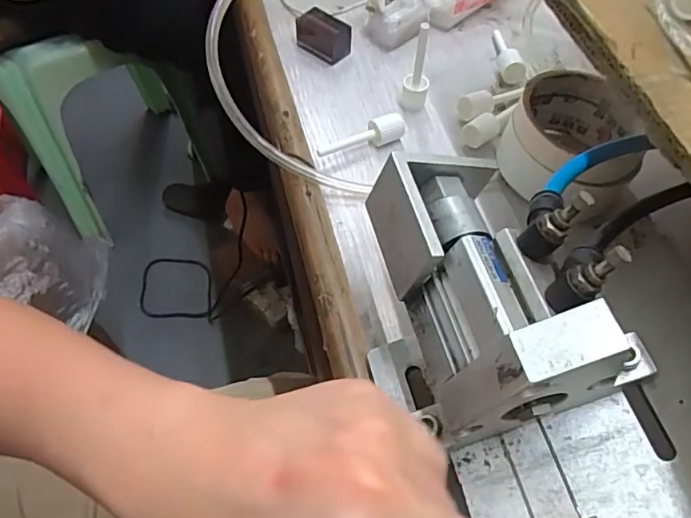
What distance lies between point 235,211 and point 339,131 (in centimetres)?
71.2

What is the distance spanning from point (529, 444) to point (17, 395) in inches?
8.51

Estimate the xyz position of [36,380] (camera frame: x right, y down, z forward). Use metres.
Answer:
(-0.124, 0.049, 0.219)

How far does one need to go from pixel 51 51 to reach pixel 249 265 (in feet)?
1.62

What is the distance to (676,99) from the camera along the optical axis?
210 millimetres

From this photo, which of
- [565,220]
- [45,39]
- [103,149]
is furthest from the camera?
[103,149]

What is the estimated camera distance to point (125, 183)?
52.39 inches

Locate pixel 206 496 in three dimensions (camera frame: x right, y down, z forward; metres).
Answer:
(-0.040, 0.070, 0.156)

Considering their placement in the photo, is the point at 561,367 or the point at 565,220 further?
the point at 565,220

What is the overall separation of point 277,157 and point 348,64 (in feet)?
0.43

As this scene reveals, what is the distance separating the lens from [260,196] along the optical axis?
104.4 cm

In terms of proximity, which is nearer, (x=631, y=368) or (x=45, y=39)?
(x=631, y=368)

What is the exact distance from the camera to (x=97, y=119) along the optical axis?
4.396 ft

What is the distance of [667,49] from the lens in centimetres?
22.7

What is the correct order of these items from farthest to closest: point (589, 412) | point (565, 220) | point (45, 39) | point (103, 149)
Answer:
point (103, 149) > point (45, 39) > point (589, 412) > point (565, 220)

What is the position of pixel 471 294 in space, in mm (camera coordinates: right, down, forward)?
(51, 15, 212)

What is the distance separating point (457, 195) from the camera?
0.837 feet

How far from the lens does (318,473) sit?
0.15m

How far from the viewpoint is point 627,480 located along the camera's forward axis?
21.4 cm

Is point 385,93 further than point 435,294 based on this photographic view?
Yes

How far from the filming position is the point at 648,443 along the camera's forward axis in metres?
0.22

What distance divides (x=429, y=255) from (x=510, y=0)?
0.36 m

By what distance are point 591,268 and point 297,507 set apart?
0.13 meters
